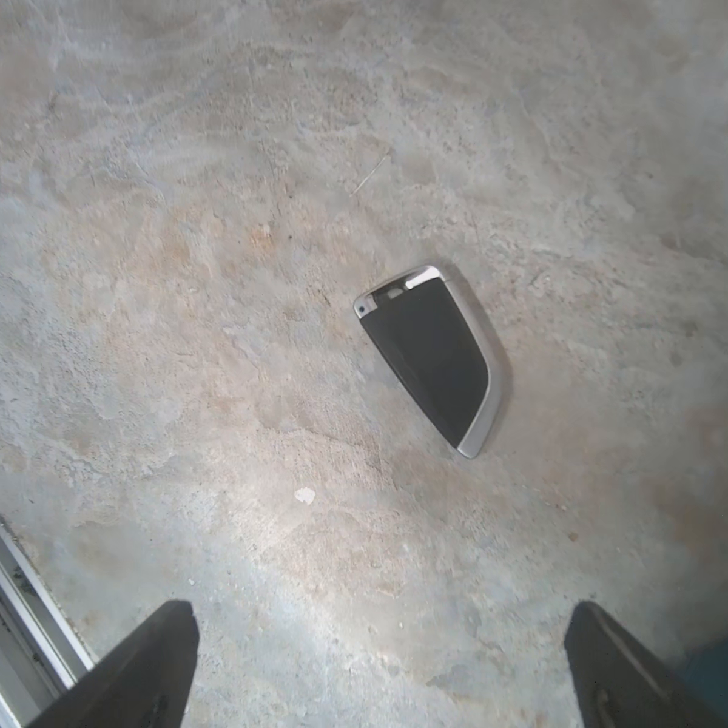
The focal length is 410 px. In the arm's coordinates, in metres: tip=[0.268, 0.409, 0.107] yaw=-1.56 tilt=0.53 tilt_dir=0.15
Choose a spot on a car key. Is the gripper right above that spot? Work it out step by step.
Car key: pixel (432, 360)
Going straight down, the gripper lands at: (397, 513)
Error right in the image: about 0.015 m
Error up in the image: about 0.063 m
Image right, in the arm's axes = (cos(yaw), sin(yaw)) = (cos(-1.56), sin(-1.56)) = (0.011, -1.000)
Image up, in the arm's axes = (-sin(yaw), cos(yaw)) = (1.000, 0.011)
Move = error right * image right + error up * image up = 0.015 * (0.011, -1.000) + 0.063 * (1.000, 0.011) = (0.063, -0.014) m
New position = tip + move = (0.268, 0.409) + (0.063, -0.014) = (0.331, 0.395) m
Length of the move = sqrt(0.063^2 + (-0.014)^2) = 0.065 m
Lined up (within 0.02 m)? 0.065 >= 0.02, so no
